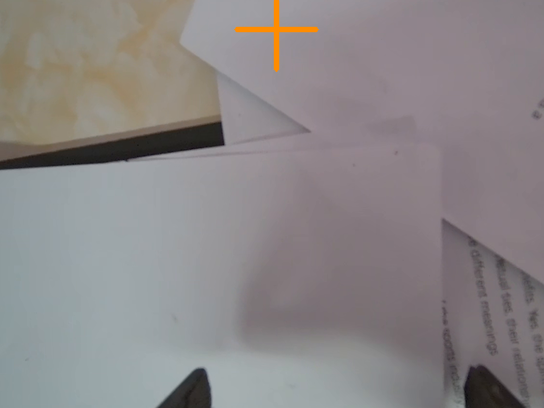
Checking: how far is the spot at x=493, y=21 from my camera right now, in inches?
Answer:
3.0 inches
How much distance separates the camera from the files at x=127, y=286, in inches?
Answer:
5.0 inches
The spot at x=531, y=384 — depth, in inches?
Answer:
3.3 inches
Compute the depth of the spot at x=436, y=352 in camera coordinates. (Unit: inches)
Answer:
3.6 inches
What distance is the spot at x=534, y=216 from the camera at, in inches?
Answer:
3.0 inches
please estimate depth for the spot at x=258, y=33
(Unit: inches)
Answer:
4.0 inches
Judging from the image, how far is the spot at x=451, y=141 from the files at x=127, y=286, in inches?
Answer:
4.6 inches
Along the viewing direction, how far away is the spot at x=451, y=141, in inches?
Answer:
3.3 inches
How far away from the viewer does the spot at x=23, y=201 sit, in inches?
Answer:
5.4 inches
